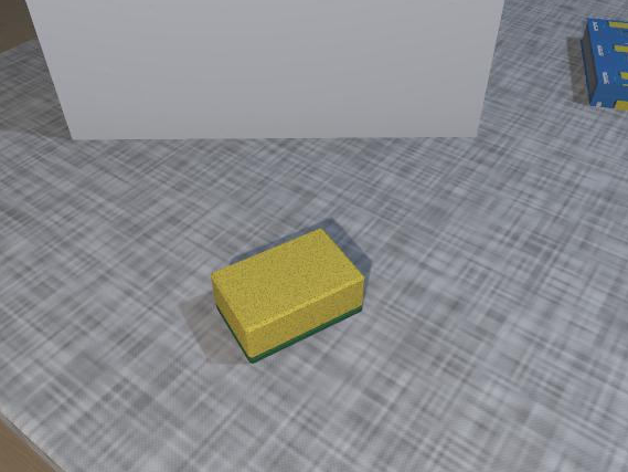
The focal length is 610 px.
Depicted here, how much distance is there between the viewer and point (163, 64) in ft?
1.806

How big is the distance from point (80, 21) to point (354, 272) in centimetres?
32.4

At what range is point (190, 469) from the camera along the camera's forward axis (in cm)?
36.5

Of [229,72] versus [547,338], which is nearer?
[547,338]

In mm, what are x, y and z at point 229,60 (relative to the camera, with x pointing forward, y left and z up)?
(547, 76, 157)

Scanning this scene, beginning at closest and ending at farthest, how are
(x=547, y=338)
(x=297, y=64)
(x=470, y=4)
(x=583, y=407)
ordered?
(x=583, y=407), (x=547, y=338), (x=470, y=4), (x=297, y=64)

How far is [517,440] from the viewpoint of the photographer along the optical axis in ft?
1.232

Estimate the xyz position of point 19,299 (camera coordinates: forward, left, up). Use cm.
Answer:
(46.0, 22.0, -4.7)

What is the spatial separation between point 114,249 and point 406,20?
31.1 centimetres

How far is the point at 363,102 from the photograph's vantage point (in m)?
0.577

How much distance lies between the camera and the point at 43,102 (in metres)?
0.658

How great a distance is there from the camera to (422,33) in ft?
1.737

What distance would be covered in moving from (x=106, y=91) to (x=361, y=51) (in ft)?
0.783

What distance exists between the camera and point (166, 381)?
0.408 m

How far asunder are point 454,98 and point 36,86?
0.455 meters

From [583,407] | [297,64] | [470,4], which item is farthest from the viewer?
[297,64]

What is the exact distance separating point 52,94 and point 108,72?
0.151 metres

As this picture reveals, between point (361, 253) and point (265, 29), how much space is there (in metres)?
0.211

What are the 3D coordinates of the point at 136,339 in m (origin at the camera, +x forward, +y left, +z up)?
(0.432, 0.125, -0.073)

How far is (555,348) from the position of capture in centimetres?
42.3

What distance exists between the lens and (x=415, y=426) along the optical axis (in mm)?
383

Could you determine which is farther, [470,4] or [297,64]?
[297,64]
